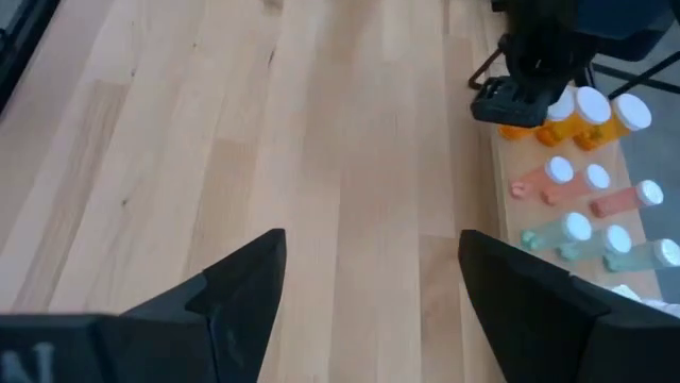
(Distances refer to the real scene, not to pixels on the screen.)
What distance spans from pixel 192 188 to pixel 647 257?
0.462 m

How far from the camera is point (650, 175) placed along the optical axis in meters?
1.791

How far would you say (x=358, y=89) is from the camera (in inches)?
17.36

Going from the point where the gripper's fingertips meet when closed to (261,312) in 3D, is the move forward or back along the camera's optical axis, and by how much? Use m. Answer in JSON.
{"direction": "back", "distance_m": 0.023}

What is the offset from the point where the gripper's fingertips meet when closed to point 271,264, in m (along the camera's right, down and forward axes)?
(-0.028, 0.001, -0.018)

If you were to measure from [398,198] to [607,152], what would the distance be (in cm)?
29.5

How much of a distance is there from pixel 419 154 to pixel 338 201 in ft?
0.410

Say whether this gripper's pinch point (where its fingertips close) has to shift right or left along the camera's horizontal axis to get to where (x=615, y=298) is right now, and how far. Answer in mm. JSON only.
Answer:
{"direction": "right", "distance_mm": 43}

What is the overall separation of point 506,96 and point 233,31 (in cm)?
32.2

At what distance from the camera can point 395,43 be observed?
489mm

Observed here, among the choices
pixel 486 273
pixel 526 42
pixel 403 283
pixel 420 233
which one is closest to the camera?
pixel 486 273

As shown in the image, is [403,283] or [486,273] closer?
[486,273]

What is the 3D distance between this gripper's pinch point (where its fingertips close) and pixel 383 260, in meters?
0.267

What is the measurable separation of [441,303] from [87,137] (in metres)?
0.393

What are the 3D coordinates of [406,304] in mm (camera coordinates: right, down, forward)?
(70, 117, 357)

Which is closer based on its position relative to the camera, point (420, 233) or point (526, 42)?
point (526, 42)

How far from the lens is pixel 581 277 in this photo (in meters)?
0.371

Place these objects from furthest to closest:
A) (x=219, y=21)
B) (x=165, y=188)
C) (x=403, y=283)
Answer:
1. (x=219, y=21)
2. (x=403, y=283)
3. (x=165, y=188)

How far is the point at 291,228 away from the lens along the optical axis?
1.163 feet

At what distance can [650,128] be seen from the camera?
192.6 centimetres

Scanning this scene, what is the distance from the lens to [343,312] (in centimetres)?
33.8

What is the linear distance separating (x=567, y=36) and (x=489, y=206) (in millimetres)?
214

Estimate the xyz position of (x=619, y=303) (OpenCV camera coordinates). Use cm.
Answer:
(5.3, 2.1, 6.4)

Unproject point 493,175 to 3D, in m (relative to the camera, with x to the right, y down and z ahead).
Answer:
(0.201, -0.021, 0.449)

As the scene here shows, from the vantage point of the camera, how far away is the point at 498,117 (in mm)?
286

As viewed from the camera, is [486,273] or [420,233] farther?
[420,233]

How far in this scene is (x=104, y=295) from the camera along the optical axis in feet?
0.959
